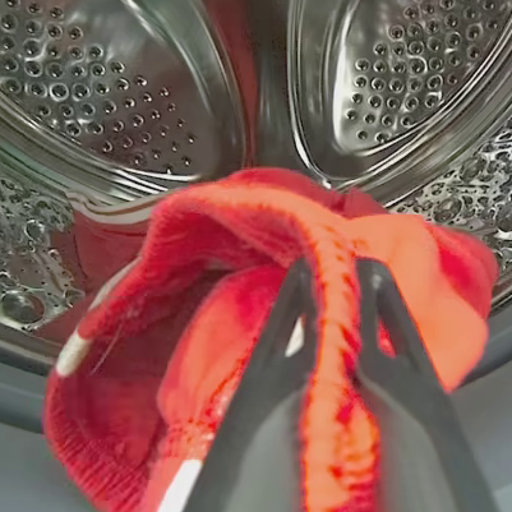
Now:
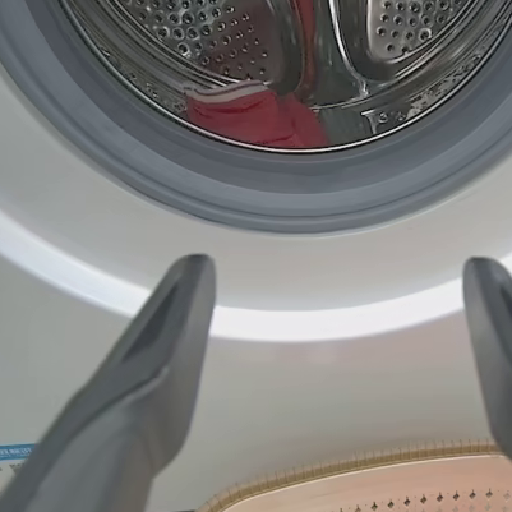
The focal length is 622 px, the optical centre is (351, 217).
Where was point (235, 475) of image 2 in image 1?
out of view
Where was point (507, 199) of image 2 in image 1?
out of view
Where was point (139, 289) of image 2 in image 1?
out of view
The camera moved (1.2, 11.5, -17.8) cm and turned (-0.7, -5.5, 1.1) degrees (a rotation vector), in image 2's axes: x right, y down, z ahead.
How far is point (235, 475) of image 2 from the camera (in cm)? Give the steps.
Same point in image 1: out of view, so can't triangulate
Estimated depth ≈ 47.6 cm
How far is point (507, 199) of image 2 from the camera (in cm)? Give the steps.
Same point in image 1: out of view, so can't triangulate
Estimated depth ≈ 38.0 cm
